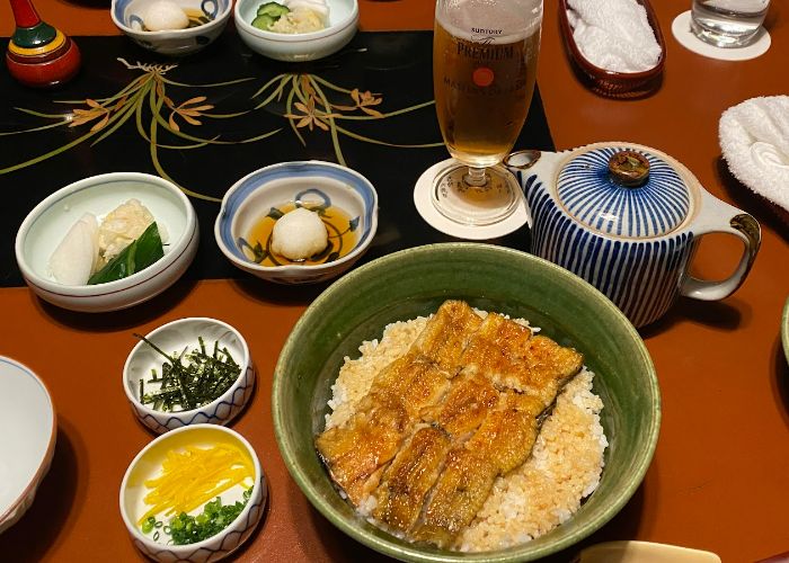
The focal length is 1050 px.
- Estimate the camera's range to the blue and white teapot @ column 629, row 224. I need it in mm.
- The blue and white teapot @ column 629, row 224 sits about 592 mm away.
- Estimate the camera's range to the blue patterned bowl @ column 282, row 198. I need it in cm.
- It's about 73.0 cm away.
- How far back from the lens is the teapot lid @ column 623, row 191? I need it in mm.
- It's 601 mm away.
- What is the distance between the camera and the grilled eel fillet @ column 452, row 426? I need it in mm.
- Around 555 mm.
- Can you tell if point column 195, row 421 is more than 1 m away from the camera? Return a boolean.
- False
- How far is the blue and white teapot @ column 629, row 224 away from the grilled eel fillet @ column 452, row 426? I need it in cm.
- About 15.4 cm.
